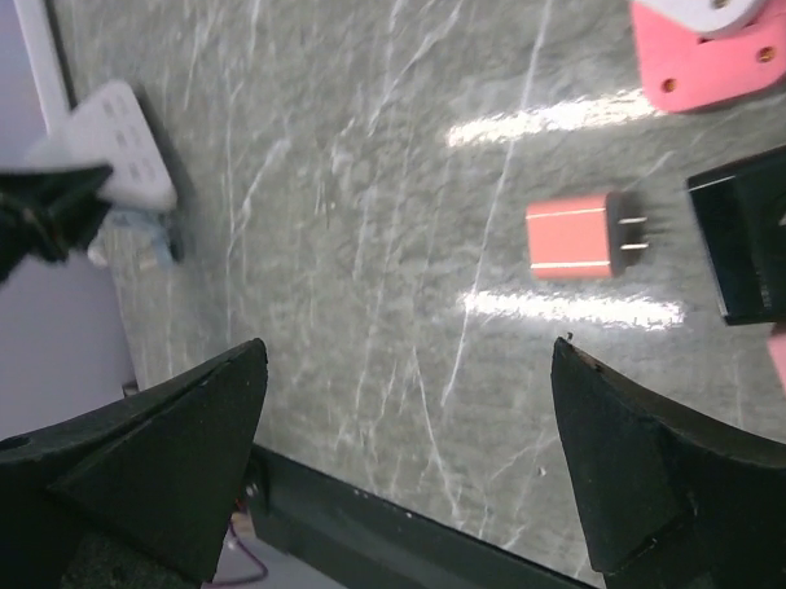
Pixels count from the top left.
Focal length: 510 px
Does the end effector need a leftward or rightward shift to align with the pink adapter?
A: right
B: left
A
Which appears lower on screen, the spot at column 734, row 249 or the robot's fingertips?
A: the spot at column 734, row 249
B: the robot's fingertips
B
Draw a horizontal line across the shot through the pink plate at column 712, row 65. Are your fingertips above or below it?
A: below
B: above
A
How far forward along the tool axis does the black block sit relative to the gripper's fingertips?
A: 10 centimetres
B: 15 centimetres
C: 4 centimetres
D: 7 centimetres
C
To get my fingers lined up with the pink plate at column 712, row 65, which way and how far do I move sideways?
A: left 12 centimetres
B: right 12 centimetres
B
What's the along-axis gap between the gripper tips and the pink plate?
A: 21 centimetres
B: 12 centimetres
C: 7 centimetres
B
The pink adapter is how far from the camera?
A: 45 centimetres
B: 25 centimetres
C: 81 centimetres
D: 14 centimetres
B
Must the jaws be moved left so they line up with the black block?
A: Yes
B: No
B
